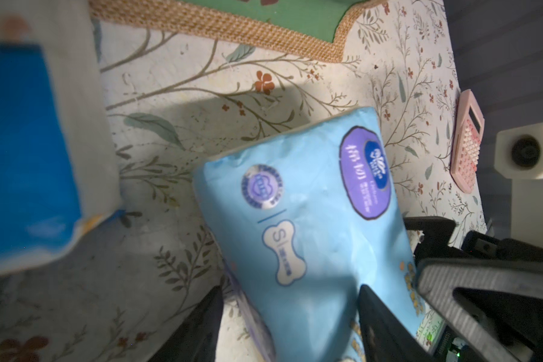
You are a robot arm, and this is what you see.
If you swept your eyes down from the top edge of the picture, which of the white-blue-orange pack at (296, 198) or the pink calculator would you come to first?
The pink calculator
In a depth visualization where nearer surfaces are drawn brighter, which would appear darker, the white-blue-orange pack or the pink calculator?
The pink calculator
Seen from the wrist camera, if the pink calculator were carried over to a box held by the gripper, which way would the pink calculator move, right or left?
Left
Moving straight at a fixed speed, which of the pink calculator or the white-blue-orange pack would take the camera more seconds to touch?
The pink calculator
Once the photo is flipped top to bottom, which side of the frame holds the pink calculator, right or left?
Right
